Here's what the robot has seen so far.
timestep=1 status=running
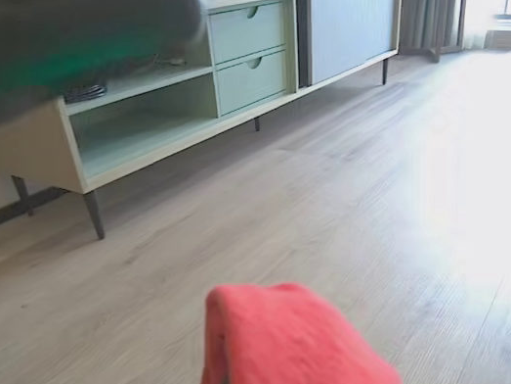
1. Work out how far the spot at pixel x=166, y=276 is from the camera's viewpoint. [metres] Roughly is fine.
1.1
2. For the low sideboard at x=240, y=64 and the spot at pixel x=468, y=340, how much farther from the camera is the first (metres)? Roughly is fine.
0.8
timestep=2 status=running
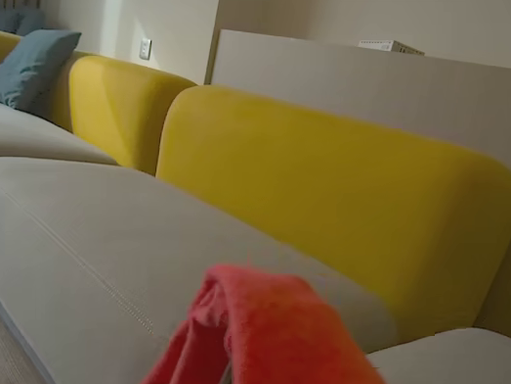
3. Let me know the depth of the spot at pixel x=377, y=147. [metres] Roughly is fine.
1.0
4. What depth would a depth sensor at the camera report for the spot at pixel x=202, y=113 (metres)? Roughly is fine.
1.5
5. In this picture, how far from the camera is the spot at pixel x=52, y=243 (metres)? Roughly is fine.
0.9
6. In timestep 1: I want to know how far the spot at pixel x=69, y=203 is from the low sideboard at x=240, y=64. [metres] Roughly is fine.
0.7
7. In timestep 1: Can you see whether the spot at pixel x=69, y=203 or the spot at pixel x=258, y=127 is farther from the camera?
spot at pixel x=258, y=127
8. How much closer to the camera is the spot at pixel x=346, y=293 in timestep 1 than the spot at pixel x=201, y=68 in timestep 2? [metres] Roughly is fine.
1.0
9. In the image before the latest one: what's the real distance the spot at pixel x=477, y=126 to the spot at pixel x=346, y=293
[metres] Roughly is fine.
1.2
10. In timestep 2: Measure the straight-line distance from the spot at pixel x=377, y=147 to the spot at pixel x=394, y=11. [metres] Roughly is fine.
0.9
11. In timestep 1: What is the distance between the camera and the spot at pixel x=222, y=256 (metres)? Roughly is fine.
1.2
